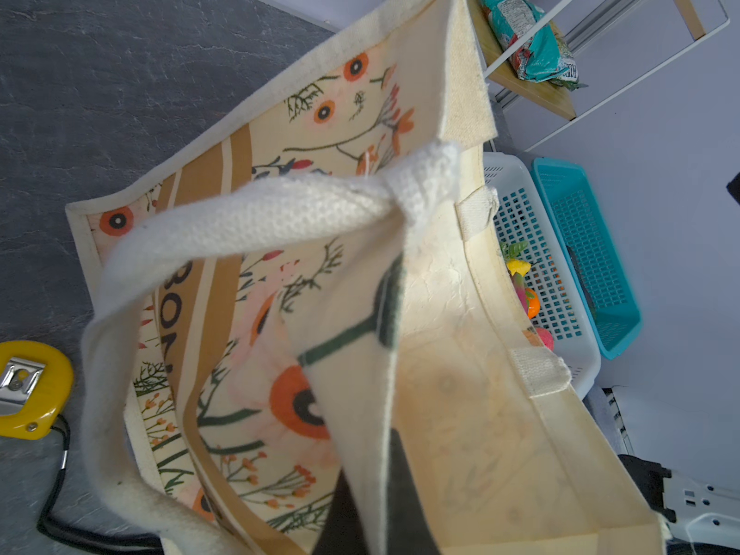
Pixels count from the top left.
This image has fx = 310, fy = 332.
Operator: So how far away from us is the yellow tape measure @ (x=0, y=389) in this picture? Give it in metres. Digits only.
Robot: 0.199
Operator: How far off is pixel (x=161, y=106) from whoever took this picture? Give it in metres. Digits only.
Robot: 0.323
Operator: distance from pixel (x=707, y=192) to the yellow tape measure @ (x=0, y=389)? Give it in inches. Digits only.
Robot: 38.1
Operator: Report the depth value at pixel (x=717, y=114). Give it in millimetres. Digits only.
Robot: 561
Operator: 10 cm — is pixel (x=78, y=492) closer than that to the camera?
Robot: No.
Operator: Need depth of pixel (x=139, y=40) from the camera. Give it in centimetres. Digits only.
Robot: 32.9
